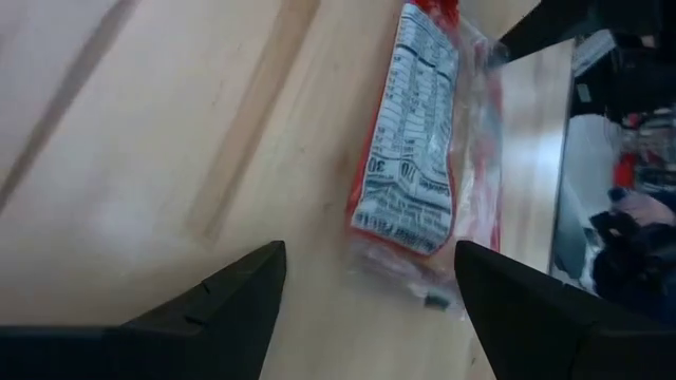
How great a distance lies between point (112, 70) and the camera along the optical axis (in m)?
0.075

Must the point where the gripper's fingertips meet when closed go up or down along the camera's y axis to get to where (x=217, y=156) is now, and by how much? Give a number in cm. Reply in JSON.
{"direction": "up", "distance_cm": 2.9}

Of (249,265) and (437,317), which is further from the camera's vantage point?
(437,317)

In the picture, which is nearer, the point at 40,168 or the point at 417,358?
the point at 40,168

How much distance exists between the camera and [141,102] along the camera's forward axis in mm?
79

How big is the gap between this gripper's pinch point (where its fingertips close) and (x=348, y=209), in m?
0.024

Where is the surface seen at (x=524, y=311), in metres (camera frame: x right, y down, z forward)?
(0.039, 0.025, 0.073)

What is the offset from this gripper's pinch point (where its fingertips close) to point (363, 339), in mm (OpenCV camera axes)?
(-1, 39, 27)

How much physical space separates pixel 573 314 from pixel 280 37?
0.341 feet

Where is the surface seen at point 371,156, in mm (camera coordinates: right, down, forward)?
(11, -13, 119)

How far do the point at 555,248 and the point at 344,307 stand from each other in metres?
0.291

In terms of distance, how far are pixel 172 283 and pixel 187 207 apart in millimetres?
19

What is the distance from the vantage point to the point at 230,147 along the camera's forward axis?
3.77 inches

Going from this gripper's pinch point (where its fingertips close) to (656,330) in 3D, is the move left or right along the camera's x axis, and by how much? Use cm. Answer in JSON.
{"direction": "right", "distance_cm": 3.9}

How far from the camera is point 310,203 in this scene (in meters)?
0.116

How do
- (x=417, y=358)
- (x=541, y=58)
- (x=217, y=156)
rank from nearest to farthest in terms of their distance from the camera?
1. (x=217, y=156)
2. (x=417, y=358)
3. (x=541, y=58)

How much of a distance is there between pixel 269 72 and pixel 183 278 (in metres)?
0.064

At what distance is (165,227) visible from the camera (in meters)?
0.084

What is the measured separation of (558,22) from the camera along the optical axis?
0.180m

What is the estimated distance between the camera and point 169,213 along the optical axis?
0.276 feet

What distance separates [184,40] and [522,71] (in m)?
0.265

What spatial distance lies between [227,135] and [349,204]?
52 millimetres

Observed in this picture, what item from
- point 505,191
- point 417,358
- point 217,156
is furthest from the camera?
point 505,191

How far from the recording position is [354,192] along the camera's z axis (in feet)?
0.399

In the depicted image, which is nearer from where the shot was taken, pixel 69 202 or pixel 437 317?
pixel 69 202

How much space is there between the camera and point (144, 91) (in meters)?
0.080

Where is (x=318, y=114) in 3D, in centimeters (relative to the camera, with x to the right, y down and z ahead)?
(-0.8, -2.7, 11.8)
